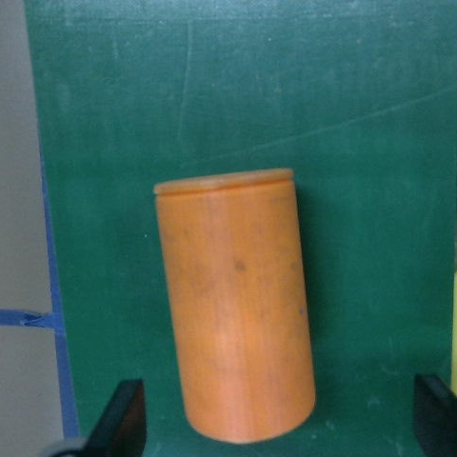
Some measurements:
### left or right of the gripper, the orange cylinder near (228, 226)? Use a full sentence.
The lateral correction needed for the orange cylinder near (228, 226) is to the left.

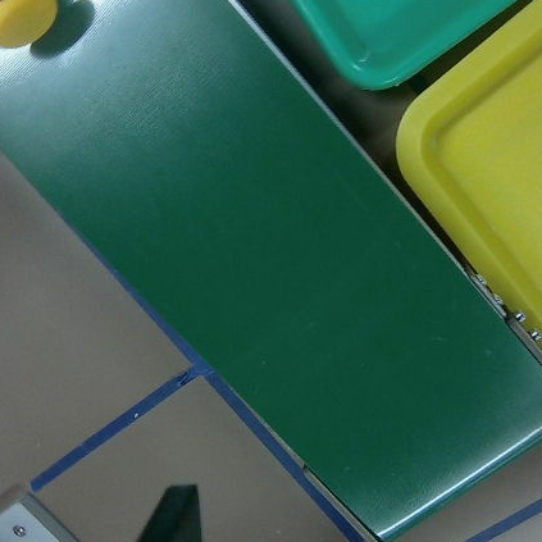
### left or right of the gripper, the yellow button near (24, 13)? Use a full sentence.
The lateral correction needed for the yellow button near (24, 13) is to the left.

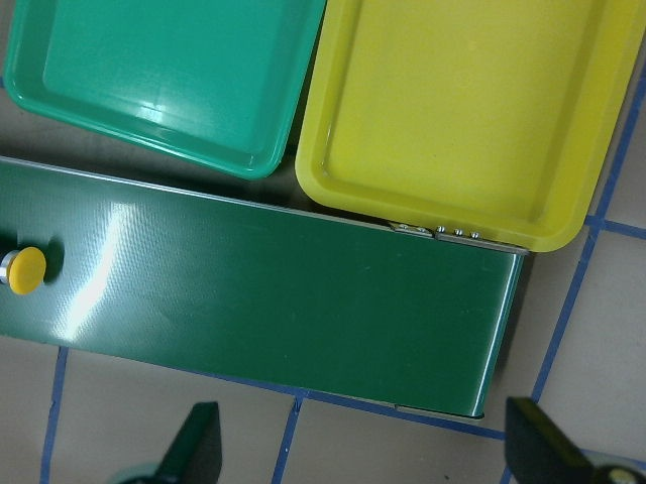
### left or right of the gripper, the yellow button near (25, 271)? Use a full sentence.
The lateral correction needed for the yellow button near (25, 271) is to the left.

